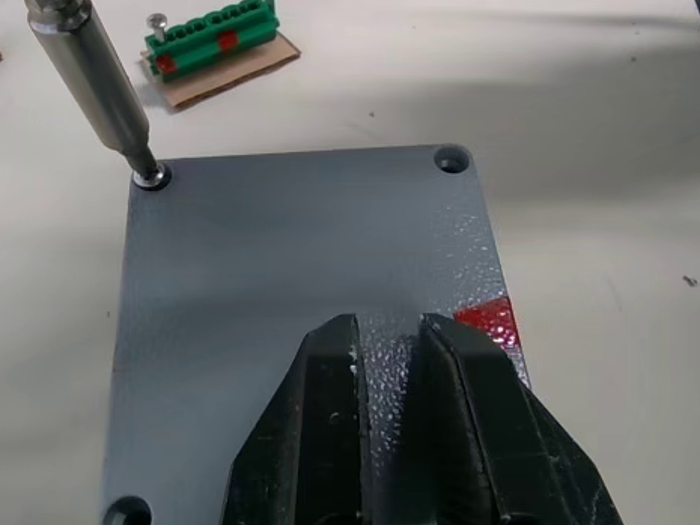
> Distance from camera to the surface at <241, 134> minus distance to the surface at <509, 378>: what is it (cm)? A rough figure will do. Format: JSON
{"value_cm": 13}
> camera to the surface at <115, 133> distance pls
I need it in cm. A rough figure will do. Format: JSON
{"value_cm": 10}
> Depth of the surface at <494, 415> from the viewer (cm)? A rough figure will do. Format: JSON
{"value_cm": 7}
